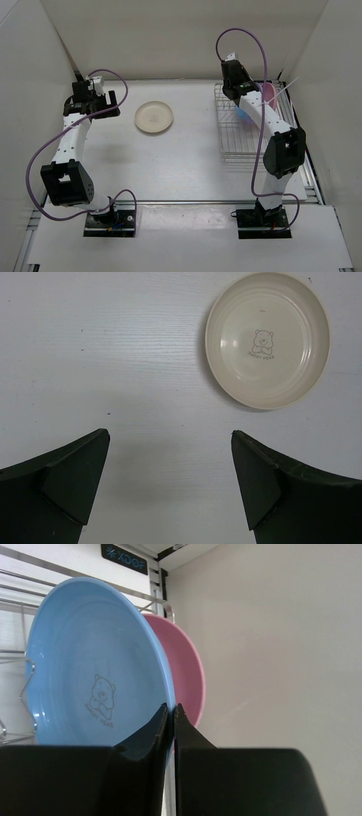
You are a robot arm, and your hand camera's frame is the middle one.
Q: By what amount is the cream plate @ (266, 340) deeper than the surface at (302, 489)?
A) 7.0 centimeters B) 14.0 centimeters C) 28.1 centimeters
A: C)
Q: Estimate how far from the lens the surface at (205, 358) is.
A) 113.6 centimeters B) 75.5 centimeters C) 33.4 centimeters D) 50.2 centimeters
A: C)
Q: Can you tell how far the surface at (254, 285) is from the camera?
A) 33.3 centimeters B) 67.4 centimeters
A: A)
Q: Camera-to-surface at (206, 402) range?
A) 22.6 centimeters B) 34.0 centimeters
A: B)
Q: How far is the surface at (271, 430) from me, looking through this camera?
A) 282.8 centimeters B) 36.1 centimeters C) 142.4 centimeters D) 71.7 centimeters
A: B)
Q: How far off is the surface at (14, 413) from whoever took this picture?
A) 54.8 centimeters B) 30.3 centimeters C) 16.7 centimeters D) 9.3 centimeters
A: B)
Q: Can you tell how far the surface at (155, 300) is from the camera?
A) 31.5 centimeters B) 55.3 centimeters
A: A)
